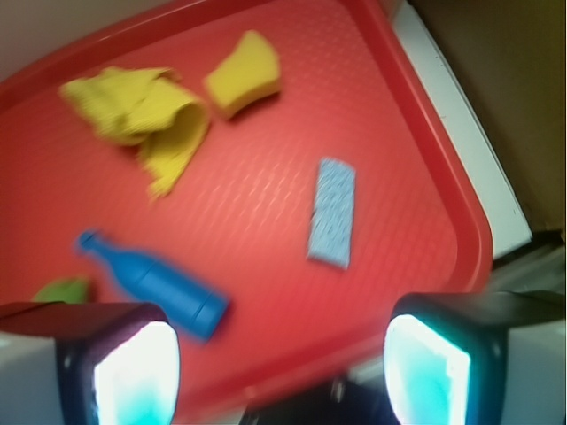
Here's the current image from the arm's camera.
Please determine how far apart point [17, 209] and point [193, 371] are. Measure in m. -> 0.187 m
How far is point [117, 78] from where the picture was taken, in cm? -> 21.8 cm
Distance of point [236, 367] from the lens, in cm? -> 20.1 cm
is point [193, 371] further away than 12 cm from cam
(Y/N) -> Y
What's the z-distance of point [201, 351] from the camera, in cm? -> 20.3 cm
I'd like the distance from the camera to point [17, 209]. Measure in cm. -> 21.7 cm
